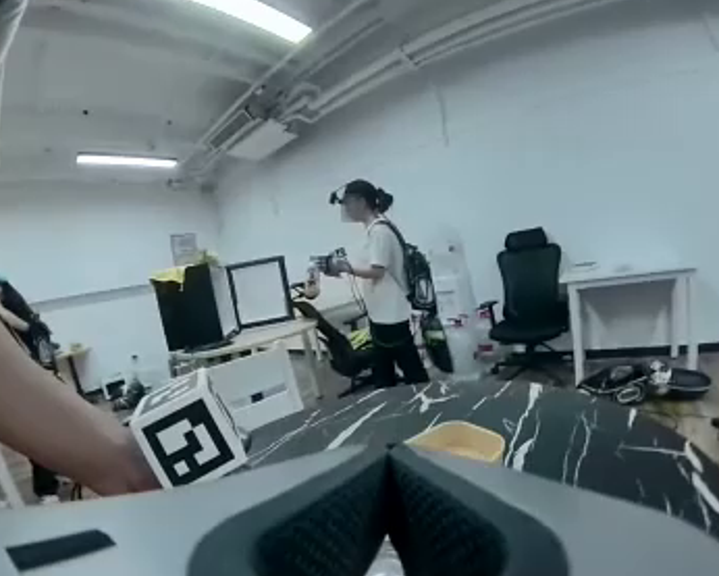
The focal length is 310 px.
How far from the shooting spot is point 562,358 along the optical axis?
2134mm

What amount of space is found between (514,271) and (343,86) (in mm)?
2184

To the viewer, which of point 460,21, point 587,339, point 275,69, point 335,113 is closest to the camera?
point 460,21

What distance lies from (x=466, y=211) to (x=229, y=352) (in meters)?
2.135

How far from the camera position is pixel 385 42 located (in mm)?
2624

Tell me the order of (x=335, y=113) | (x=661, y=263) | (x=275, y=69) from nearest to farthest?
(x=661, y=263)
(x=275, y=69)
(x=335, y=113)

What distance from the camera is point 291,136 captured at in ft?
11.761

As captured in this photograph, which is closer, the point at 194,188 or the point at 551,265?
the point at 551,265

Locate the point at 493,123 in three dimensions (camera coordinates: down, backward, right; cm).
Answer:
(-137.9, -231.4, 108.9)

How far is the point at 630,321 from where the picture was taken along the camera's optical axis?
1.834 metres

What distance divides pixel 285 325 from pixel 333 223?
1.882 meters

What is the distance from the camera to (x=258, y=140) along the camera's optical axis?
3.548m

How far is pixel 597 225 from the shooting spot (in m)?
1.923

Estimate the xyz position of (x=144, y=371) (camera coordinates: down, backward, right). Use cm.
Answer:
(114.1, -395.8, -305.1)

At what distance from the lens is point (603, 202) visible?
6.143ft

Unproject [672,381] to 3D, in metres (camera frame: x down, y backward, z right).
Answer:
(0.502, -1.194, 1.683)

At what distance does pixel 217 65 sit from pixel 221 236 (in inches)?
124.77

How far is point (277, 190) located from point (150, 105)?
1920 mm

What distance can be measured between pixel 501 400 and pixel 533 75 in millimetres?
2694

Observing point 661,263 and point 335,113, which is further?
point 335,113

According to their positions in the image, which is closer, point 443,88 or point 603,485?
point 603,485

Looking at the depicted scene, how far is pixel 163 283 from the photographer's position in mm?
1630

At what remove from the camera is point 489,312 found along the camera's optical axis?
218.7 cm
